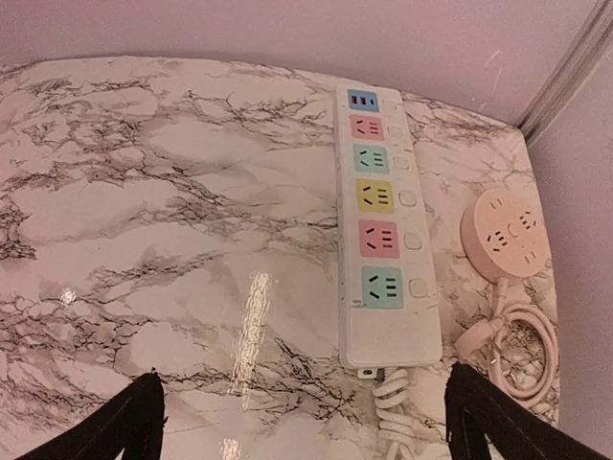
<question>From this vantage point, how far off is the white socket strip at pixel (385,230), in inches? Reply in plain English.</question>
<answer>Measured from the camera, the white socket strip at pixel (385,230) is 10.7 inches away.</answer>
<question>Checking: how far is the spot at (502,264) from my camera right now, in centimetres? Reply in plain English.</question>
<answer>The spot at (502,264) lies at roughly 26.9 centimetres from the camera.</answer>
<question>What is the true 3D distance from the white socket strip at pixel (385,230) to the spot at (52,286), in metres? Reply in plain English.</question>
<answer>The spot at (52,286) lies at a distance from the white socket strip at pixel (385,230) of about 0.313 metres.</answer>
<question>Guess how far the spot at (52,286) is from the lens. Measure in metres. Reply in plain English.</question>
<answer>The camera is separated from the spot at (52,286) by 0.251 metres.</answer>
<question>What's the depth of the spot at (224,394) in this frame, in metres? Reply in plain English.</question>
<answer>The range from the camera to the spot at (224,394) is 0.230 metres.</answer>
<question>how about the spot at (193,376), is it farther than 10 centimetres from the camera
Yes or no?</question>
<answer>yes</answer>
